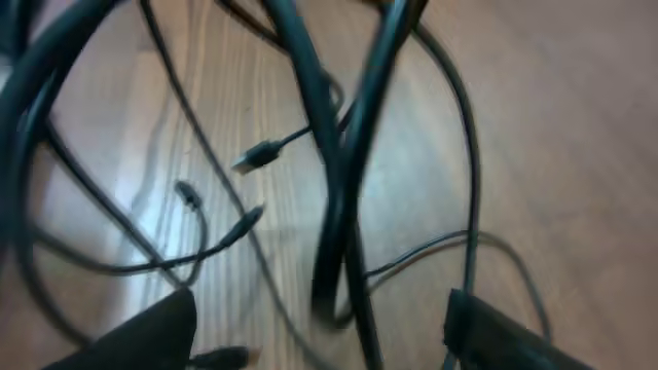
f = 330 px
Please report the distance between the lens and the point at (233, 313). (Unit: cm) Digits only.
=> 22.1
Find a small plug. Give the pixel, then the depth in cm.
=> (257, 155), 28.5 cm
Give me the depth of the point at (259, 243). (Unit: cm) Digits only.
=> 24.5
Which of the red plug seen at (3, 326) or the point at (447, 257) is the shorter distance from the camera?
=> Not in frame.
